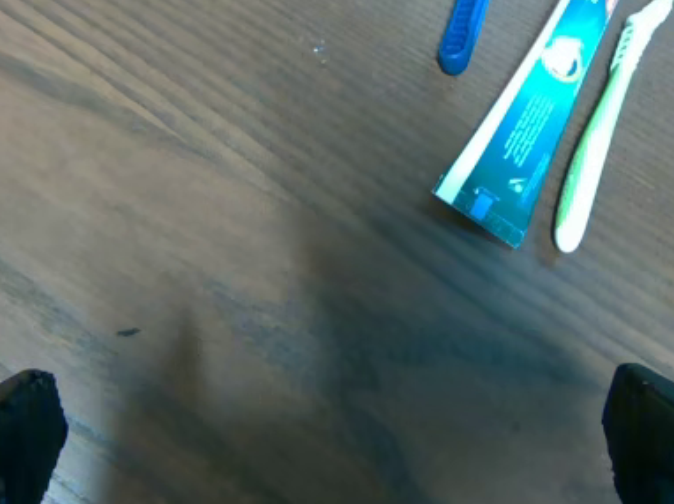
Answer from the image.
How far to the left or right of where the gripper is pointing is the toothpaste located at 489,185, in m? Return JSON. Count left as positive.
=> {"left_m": -0.056}
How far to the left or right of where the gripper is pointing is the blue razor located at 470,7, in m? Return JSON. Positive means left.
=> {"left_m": -0.059}
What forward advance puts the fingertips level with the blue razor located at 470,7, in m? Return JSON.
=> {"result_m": 0.165}
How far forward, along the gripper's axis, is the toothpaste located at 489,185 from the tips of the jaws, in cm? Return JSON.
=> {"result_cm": 10.0}
